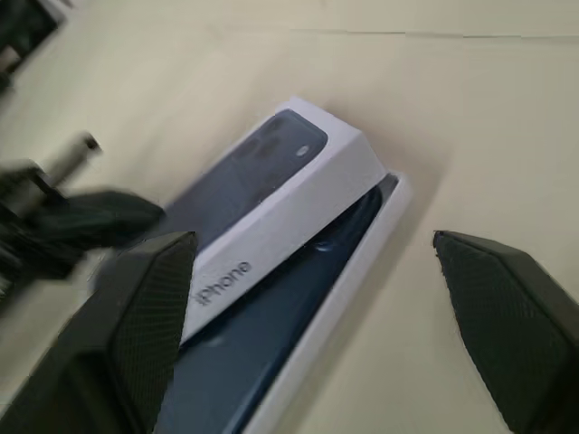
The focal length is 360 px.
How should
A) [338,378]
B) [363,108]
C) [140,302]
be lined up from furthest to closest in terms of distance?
[363,108] > [338,378] > [140,302]

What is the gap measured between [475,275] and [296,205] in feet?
0.260

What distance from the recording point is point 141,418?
0.212ft

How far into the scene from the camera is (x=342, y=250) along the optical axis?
154 millimetres

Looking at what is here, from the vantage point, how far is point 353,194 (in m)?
0.154

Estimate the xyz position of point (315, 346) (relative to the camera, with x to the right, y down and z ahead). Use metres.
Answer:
(0.013, 0.054, 0.147)

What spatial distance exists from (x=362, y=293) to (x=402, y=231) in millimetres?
32

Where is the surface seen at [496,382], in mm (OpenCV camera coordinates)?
(44, 34, 73)

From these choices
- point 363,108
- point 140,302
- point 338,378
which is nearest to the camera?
point 140,302

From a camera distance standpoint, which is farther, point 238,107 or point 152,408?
point 238,107

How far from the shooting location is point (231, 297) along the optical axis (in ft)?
0.509

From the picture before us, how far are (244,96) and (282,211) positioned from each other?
0.515ft

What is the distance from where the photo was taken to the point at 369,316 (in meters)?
0.144

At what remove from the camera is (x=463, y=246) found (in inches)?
3.43

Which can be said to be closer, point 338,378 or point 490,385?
point 490,385

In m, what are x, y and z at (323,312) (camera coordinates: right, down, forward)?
(0.016, 0.040, 0.148)

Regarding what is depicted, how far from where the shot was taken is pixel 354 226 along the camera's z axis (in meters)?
0.157

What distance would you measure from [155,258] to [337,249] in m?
0.096

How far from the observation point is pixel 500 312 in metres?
0.072

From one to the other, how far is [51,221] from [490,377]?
0.638 ft

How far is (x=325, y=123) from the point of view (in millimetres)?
162

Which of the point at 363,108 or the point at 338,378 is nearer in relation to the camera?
the point at 338,378

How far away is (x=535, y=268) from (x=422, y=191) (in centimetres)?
9.2
